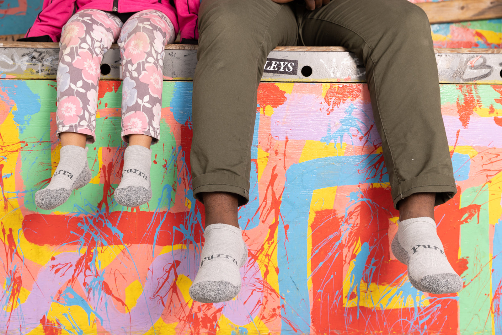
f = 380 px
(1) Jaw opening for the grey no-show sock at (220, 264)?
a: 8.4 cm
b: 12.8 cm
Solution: a: 8.4 cm
